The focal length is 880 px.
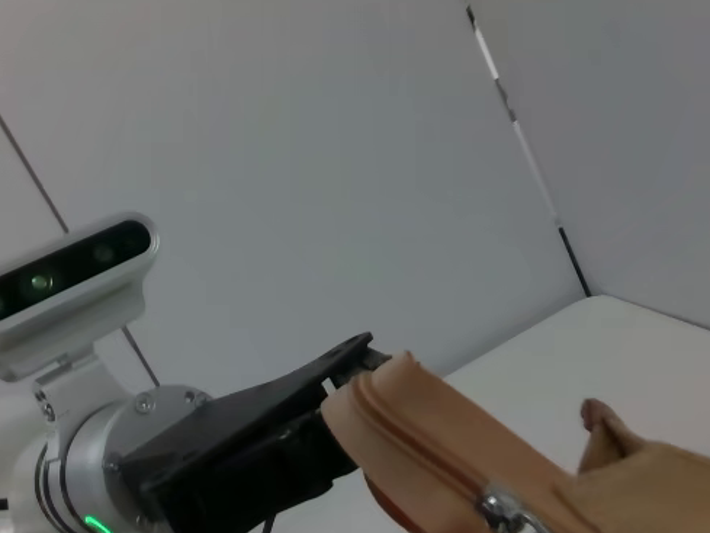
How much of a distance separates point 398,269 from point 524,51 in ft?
0.741

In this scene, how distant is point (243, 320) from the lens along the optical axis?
2.605ft

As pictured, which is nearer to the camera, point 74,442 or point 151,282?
point 74,442

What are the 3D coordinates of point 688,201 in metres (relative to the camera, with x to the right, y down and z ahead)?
(0.240, -0.047, 0.644)

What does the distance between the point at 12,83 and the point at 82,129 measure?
6.3 centimetres

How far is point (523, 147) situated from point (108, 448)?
1.994 ft

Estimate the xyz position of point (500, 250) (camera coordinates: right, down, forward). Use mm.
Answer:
(141, -16, 859)

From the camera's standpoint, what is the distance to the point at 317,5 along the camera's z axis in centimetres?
76.9

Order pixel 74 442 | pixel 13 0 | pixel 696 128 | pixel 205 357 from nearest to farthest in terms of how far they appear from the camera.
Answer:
pixel 74 442 → pixel 696 128 → pixel 13 0 → pixel 205 357

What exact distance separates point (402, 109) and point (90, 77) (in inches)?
10.86

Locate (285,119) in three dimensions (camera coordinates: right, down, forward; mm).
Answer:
(-62, -130, 777)

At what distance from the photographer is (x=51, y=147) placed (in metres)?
0.721

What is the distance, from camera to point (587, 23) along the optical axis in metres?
0.650

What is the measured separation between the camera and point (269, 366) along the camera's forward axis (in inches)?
31.84

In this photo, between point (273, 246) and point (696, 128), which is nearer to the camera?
point (696, 128)

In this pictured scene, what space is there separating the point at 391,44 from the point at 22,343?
53.2cm

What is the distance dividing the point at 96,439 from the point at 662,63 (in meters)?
0.447

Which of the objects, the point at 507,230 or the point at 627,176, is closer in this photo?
the point at 627,176

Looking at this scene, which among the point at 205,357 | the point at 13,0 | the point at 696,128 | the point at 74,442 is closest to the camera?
the point at 74,442

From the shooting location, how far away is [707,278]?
0.673 metres

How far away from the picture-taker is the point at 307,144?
78.6 cm

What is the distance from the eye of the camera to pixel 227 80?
0.756 m

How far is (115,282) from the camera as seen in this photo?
35.9cm
